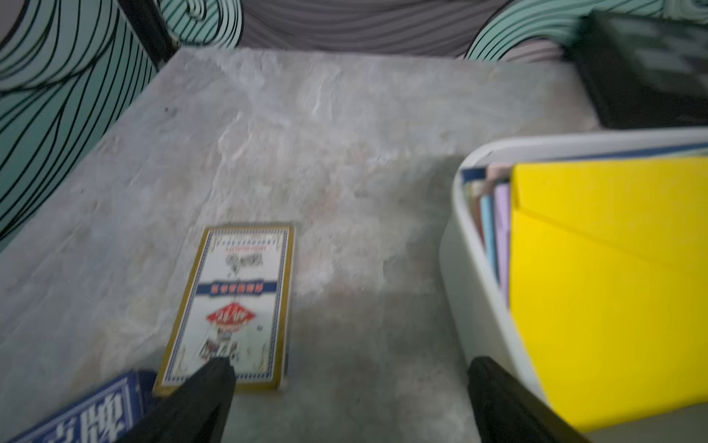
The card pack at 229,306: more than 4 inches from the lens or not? Yep.
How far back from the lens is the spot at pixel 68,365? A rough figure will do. Looks like 0.15 metres.
